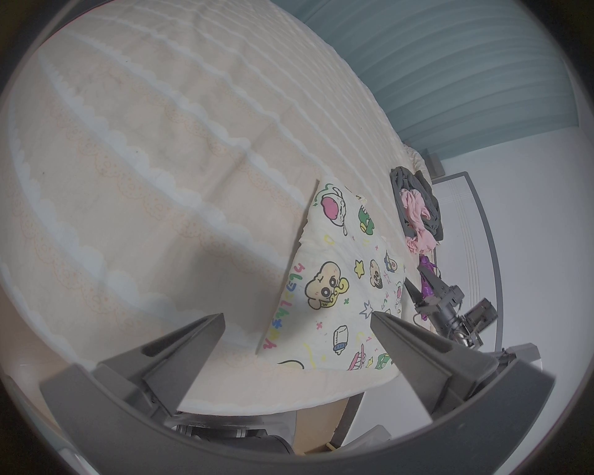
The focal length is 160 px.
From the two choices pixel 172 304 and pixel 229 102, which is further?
pixel 229 102

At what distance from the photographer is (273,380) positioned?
12.2 centimetres

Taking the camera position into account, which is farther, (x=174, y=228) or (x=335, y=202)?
(x=335, y=202)

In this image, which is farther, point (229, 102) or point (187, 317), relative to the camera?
point (229, 102)

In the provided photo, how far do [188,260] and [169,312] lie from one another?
4.0 centimetres

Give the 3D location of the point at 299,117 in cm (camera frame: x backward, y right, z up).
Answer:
(-21.6, 0.6, 18.8)

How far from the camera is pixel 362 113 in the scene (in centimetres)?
45.2

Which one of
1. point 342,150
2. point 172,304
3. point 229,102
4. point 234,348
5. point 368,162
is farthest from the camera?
point 368,162

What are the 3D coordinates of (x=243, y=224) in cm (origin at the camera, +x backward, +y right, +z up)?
(-13.5, -4.6, 1.2)

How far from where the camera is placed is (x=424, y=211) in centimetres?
47.4

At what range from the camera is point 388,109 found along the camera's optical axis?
1.024 m

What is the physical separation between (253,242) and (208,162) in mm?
81

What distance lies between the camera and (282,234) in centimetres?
15.9

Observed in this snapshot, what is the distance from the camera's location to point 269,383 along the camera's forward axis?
0.391 ft

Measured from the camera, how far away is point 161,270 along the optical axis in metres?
0.088

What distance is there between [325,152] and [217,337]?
269 millimetres

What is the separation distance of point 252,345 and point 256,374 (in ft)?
0.104

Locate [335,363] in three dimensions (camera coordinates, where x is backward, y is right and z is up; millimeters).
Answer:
(-137, 40, -130)

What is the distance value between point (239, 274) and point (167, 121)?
15.1cm

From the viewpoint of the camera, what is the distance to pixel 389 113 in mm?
1054

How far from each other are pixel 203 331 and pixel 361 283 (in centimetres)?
15.6

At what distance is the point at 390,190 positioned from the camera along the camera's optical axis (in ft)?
1.428

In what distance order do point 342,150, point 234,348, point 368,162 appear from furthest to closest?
point 368,162, point 342,150, point 234,348
